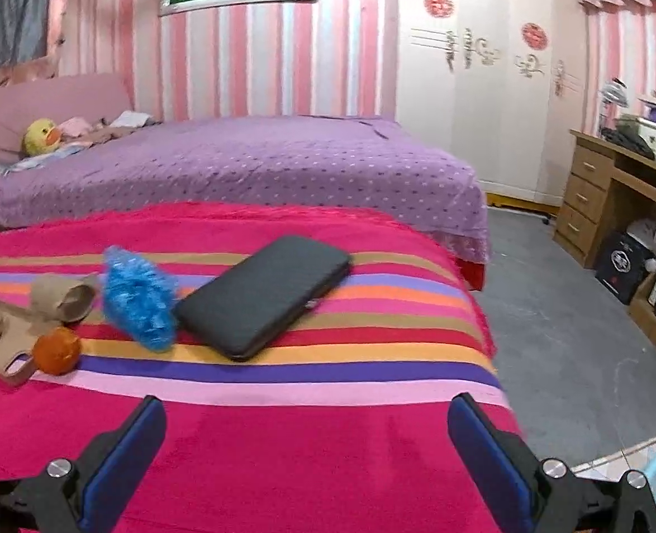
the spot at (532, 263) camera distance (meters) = 1.57
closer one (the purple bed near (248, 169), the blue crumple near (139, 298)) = blue crumple
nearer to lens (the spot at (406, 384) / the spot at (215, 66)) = spot at (406, 384)
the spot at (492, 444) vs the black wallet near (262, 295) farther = black wallet near (262, 295)
